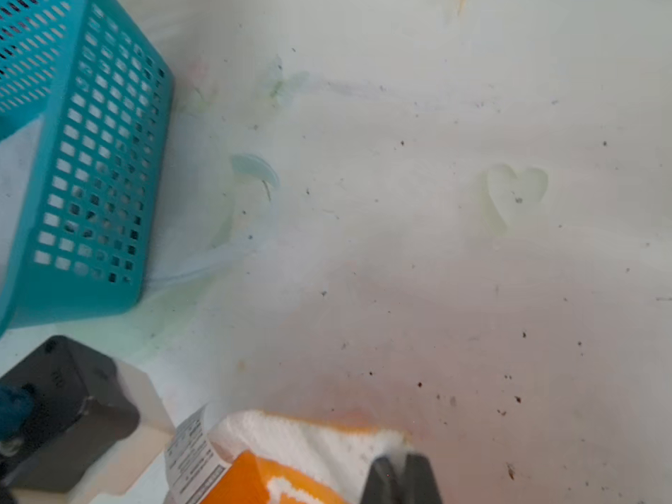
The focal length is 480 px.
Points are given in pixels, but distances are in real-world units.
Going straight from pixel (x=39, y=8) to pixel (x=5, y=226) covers 17.5 cm.
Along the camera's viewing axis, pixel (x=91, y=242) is 32.8 cm out.
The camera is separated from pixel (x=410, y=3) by 31.1 cm.
